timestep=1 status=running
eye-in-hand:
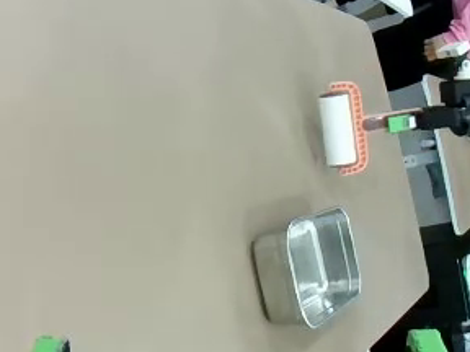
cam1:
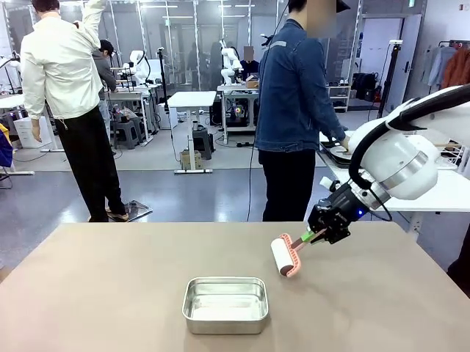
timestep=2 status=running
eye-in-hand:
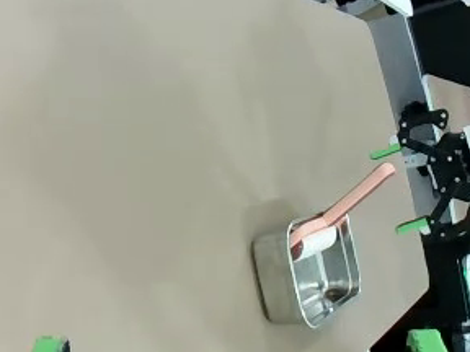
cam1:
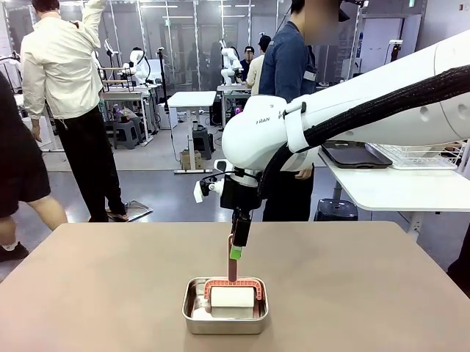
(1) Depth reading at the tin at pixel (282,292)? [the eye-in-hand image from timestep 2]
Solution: Maybe 25.8 in.
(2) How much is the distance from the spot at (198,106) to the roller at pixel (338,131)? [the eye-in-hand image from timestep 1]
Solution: Around 10.3 in, point to point.
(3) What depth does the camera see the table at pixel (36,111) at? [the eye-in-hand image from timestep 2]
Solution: The camera is 18.4 in from the table at pixel (36,111).
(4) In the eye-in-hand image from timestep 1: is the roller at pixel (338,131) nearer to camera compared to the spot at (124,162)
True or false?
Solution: False
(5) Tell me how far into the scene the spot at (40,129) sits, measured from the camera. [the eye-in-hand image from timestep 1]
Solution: Its depth is about 18.4 in.
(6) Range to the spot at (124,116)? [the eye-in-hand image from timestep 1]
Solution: 21.9 in or so.
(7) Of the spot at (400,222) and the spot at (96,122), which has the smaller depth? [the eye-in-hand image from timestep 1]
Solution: The spot at (96,122), by the look of it.
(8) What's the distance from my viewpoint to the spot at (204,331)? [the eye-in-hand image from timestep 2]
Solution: 23.0 in, roughly.
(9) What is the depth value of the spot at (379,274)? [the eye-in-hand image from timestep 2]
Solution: I'd estimate 39.0 in.
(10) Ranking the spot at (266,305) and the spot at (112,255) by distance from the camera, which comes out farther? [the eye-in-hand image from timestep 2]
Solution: The farther one is the spot at (266,305).
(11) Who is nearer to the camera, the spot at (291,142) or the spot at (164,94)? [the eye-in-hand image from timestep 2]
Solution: The nearer one is the spot at (164,94).
